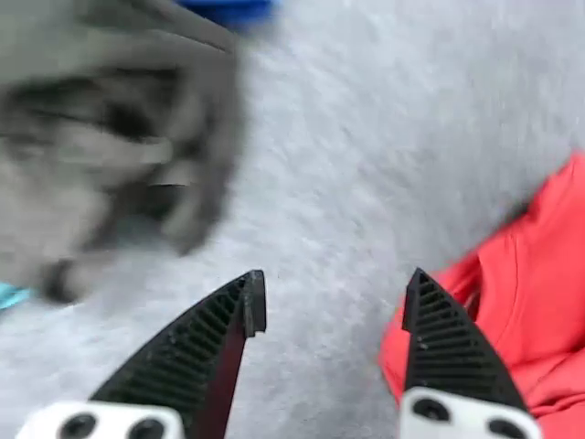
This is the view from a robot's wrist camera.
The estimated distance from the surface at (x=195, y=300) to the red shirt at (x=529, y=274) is 7.5 inches.
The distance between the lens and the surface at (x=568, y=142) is 9.1 inches.
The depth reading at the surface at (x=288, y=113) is 8.5 inches.
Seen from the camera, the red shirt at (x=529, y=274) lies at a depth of 9.4 inches.
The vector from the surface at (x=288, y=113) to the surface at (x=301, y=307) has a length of 4.1 inches.
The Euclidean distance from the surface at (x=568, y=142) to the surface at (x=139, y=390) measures 9.8 inches.
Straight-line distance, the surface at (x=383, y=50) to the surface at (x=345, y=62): 0.8 inches.
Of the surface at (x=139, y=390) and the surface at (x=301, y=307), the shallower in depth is the surface at (x=139, y=390).
